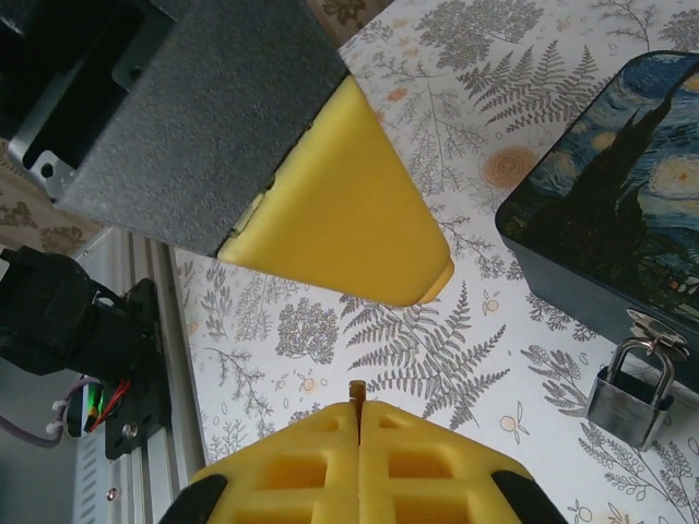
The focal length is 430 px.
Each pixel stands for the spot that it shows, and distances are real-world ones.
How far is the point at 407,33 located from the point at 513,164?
0.271m

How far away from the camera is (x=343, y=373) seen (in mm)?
305

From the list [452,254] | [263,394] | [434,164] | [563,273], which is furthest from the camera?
[434,164]

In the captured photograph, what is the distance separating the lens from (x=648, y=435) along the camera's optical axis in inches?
7.38

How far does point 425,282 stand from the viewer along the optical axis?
83 millimetres

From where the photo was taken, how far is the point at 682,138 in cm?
18.8

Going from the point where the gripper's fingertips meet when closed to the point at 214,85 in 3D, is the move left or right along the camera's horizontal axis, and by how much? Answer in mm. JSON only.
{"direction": "left", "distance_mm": 23}

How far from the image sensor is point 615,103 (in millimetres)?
215

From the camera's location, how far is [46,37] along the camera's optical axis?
2.96 inches

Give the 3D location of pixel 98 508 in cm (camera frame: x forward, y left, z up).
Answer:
(35.9, 21.6, -21.0)

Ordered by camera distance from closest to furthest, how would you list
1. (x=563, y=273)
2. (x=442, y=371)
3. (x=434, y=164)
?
(x=563, y=273), (x=442, y=371), (x=434, y=164)

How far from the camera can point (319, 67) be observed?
0.064m

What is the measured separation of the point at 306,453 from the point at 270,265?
1.27 inches

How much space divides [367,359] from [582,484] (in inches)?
5.73

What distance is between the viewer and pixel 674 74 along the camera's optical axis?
20.6 centimetres

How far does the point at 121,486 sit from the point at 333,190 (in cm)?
40.3

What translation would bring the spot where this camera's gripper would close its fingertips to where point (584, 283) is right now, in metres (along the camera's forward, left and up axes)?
(0.092, -0.100, 0.026)

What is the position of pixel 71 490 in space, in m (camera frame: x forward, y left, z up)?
(0.389, 0.260, -0.211)

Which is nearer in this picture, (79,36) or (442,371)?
(79,36)

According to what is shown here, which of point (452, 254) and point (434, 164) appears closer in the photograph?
point (452, 254)

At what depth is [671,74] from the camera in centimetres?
20.7

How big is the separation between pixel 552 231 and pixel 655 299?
52 millimetres

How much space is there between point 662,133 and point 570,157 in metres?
0.039

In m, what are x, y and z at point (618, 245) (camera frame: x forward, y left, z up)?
(0.179, -0.113, 0.007)

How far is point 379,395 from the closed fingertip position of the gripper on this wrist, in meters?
0.197

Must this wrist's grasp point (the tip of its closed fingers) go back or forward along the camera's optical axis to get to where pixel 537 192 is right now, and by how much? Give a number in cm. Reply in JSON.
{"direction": "forward", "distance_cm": 11.9}
